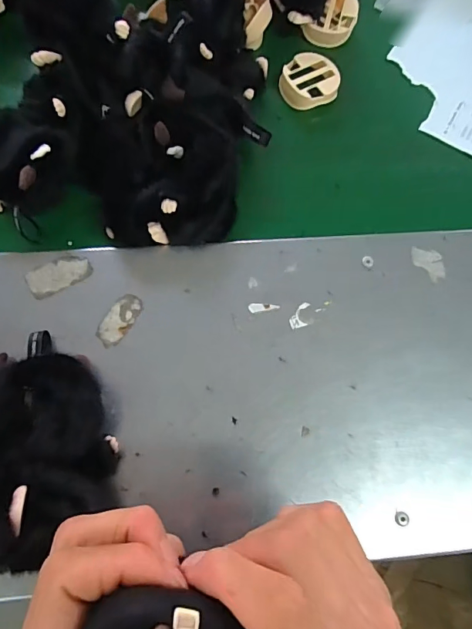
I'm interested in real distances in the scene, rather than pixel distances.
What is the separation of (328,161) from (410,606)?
2.345 ft

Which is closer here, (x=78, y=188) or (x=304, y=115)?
(x=78, y=188)

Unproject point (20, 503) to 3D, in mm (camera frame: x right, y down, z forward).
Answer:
(-122, 107, 246)

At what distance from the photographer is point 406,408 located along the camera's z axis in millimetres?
320

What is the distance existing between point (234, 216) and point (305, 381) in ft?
0.487

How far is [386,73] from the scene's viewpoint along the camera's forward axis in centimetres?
45.1

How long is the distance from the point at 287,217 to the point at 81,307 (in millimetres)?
194

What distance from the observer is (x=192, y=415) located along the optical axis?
1.022 feet

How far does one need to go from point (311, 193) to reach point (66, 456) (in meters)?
0.299

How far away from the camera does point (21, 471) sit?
0.839 ft

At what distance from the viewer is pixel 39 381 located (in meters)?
0.275

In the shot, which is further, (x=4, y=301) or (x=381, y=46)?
(x=381, y=46)

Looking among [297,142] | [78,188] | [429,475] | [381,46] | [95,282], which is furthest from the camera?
[381,46]

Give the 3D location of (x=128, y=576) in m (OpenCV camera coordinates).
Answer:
(-0.038, 0.093, 0.154)

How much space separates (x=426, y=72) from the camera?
0.450 metres

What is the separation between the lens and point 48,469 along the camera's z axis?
251 millimetres

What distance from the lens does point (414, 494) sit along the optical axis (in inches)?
11.87

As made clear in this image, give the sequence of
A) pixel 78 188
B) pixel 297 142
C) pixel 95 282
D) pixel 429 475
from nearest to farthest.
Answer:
pixel 429 475 < pixel 95 282 < pixel 78 188 < pixel 297 142

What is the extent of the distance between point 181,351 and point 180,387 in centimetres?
2.6

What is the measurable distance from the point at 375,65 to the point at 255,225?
233mm

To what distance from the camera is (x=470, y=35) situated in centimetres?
46.2

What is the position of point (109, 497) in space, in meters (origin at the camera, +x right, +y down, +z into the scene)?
(-0.082, 0.120, 0.283)

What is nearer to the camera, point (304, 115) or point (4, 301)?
point (4, 301)
